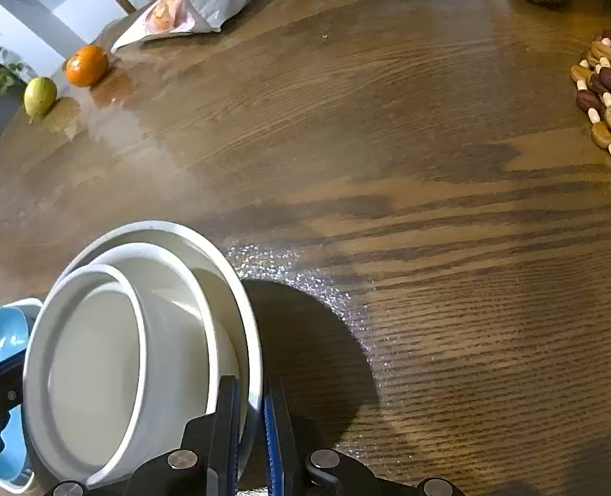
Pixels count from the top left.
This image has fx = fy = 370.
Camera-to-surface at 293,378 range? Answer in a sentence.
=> The depth of the surface at 293,378 is 16 cm.
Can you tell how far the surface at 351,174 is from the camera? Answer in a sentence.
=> Seen from the camera, the surface at 351,174 lies at a depth of 20 cm.
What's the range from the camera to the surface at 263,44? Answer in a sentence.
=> The camera sees the surface at 263,44 at a depth of 29 cm.
